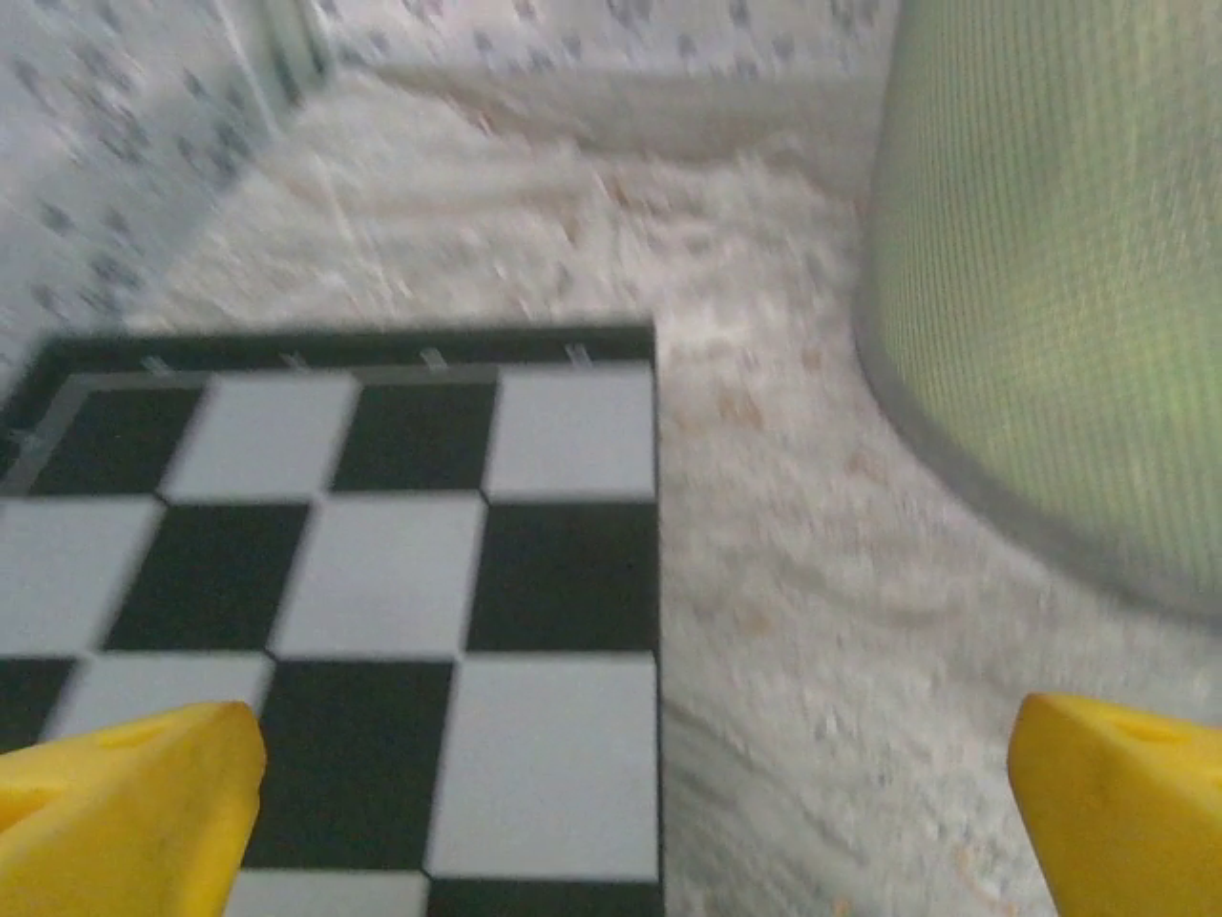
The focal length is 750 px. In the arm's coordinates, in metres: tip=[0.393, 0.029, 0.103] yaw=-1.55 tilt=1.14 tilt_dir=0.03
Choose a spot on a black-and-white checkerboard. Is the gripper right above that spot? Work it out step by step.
Black-and-white checkerboard: at (344, 574)
Where the gripper would land: (639, 836)
Gap right in the image ≈ -0.065 m
Gap up in the image ≈ 0.052 m
Image right, in the arm's axes = (cos(yaw), sin(yaw)) = (cos(-1.55), sin(-1.55)) = (0.021, -1.000)
Image up, in the arm's axes = (-sin(yaw), cos(yaw)) = (1.000, 0.021)
Move = gap right · image right + gap up · image up = -0.065 · (0.021, -1.000) + 0.052 · (1.000, 0.021) = (0.051, 0.066) m
Goal = tip + move = (0.393, 0.029) + (0.051, 0.066) = (0.444, 0.095) m
Distance to move = √(0.051² + 0.066²) = 0.083 m
Lined up (within 0.02 m)? 0.083 ≥ 0.02, so no
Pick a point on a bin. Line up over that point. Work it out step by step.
Bin: at (1070, 287)
Where the gripper would land: (639, 836)
Gap right in the image ≈ 0.093 m
Gap up in the image ≈ 0.097 m
Image right, in the arm's axes = (cos(yaw), sin(yaw)) = (cos(-1.55), sin(-1.55)) = (0.021, -1.000)
Image up, in the arm's axes = (-sin(yaw), cos(yaw)) = (1.000, 0.021)
Move = gap right · image right + gap up · image up = 0.093 · (0.021, -1.000) + 0.097 · (1.000, 0.021) = (0.099, -0.091) m
Goal = tip + move = (0.393, 0.029) + (0.099, -0.091) = (0.492, -0.062) m
Distance to move = √(0.099² + (-0.091)²) = 0.134 m
Already lined up (within 0.02 m)? 0.134 ≥ 0.02, so no
